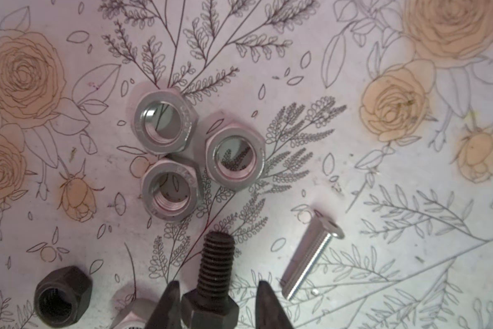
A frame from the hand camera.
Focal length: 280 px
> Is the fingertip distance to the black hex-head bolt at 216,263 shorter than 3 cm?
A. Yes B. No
A.
